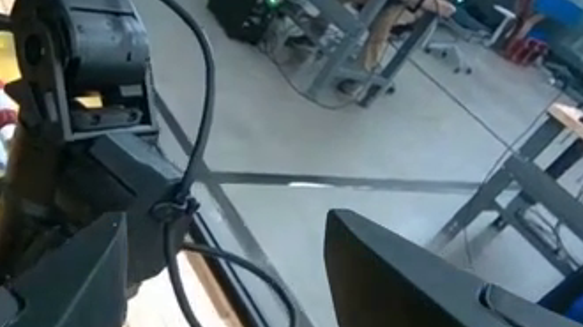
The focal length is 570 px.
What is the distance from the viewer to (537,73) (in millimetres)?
5852

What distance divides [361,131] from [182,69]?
3.986 ft

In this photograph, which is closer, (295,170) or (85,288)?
(85,288)

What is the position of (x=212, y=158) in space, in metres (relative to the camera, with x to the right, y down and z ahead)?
(-0.352, -0.023, 2.524)

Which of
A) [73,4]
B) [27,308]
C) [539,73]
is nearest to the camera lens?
[27,308]

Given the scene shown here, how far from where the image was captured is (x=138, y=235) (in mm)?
316

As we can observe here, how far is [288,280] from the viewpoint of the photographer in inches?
85.00

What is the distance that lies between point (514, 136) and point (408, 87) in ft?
3.276

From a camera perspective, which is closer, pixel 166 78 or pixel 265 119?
pixel 166 78

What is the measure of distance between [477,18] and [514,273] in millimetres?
3411

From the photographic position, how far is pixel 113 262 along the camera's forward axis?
0.087 metres

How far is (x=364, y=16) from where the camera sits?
11.646 ft

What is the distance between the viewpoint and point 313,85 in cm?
371.1

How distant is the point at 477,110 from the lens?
17.772 ft

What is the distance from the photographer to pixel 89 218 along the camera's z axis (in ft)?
1.054

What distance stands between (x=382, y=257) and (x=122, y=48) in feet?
0.923

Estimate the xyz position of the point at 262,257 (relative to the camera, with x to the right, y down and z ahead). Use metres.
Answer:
(-0.117, 0.346, 2.167)

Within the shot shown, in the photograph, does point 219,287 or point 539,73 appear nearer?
point 219,287

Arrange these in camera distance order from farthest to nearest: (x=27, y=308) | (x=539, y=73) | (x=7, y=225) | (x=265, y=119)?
(x=539, y=73)
(x=265, y=119)
(x=7, y=225)
(x=27, y=308)

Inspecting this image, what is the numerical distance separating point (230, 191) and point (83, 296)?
2325mm

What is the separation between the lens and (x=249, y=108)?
3.118 metres

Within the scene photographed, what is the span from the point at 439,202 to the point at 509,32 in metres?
2.945

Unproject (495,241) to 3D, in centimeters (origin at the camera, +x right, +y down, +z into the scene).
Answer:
(107.7, 41.9, 339.6)
